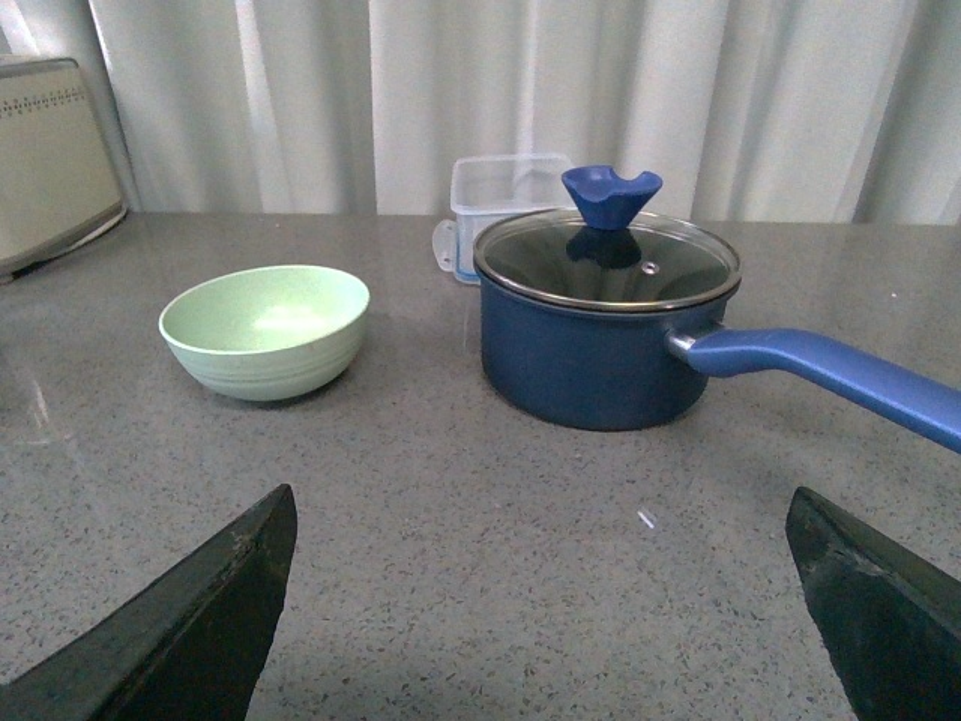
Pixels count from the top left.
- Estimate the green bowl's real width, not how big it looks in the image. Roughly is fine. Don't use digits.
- Twelve centimetres
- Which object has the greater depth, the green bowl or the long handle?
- The green bowl
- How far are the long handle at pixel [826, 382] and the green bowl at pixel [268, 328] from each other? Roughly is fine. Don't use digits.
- Thirty-seven centimetres
